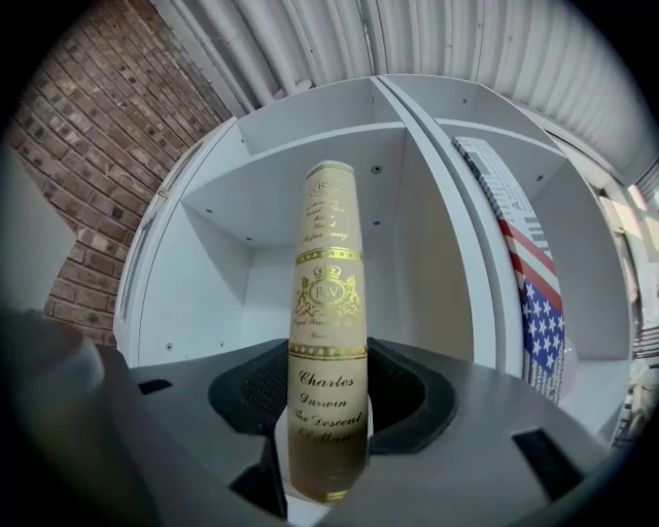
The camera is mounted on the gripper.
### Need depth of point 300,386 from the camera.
6.9cm.

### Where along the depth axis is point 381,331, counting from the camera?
28.1cm.

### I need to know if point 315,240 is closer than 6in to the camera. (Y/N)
Y.

